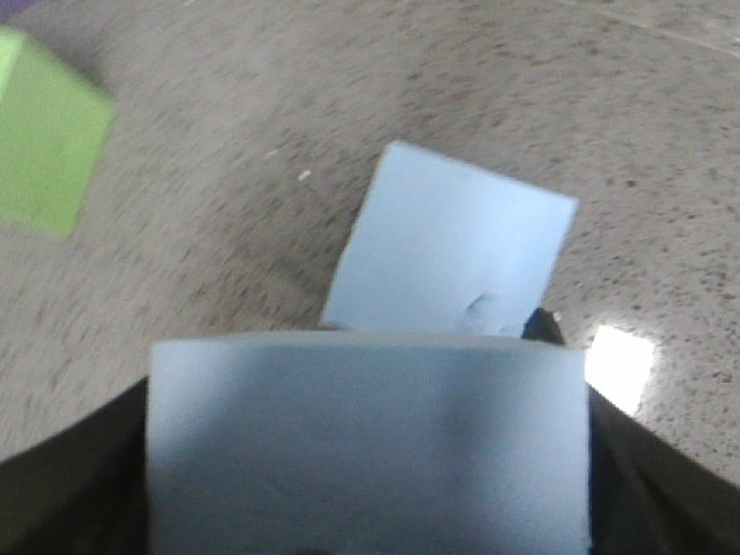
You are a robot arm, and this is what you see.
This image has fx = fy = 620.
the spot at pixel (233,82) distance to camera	0.271 metres.
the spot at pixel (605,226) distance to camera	0.237 metres.
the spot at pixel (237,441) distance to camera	0.081 metres.
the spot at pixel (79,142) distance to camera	0.261 metres.
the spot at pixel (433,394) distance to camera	0.080 metres.
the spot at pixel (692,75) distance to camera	0.239 metres.
